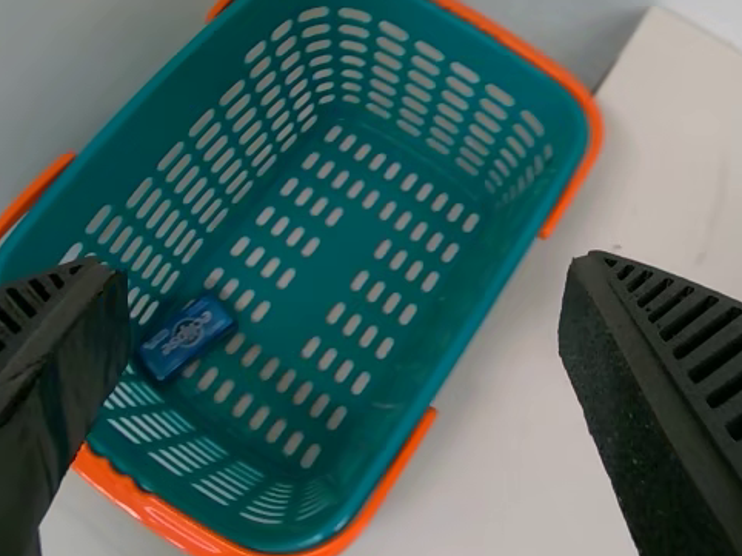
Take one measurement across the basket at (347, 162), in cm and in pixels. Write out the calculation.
Actual size ≈ 26.3 cm
Edge pixels: (101, 133), (454, 361)
Size in the image = sqrt((454 - 101)^2 + (361 - 133)^2) = 420 px
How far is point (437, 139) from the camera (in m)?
0.564
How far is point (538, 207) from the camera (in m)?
0.381
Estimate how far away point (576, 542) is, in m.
0.367
